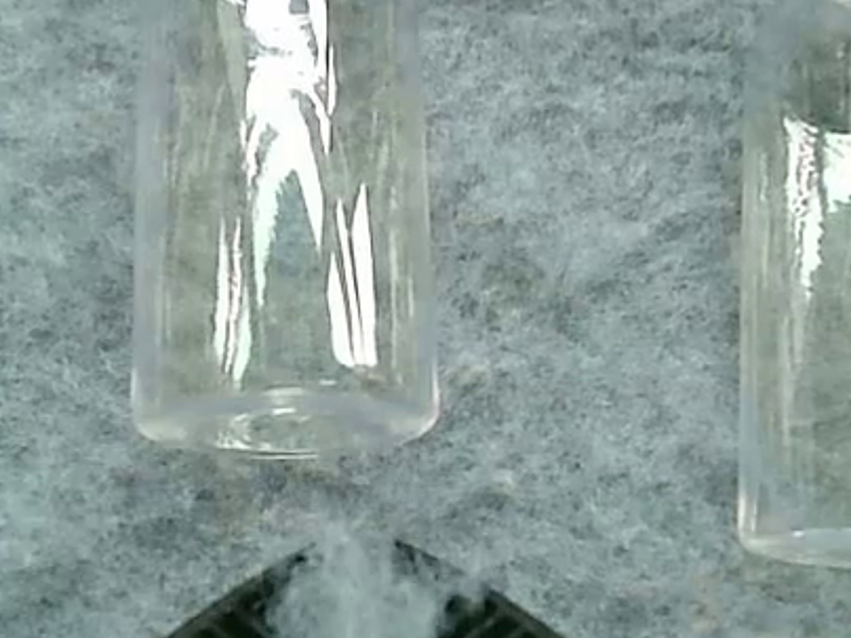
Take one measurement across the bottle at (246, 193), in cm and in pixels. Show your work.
True size ≈ 4.8 cm
Edges: (135, 193), (426, 193)
Size in the image = 426 − 135 = 291 px
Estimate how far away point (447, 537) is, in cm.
14.9
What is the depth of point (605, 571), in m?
0.150
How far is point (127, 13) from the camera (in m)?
0.164
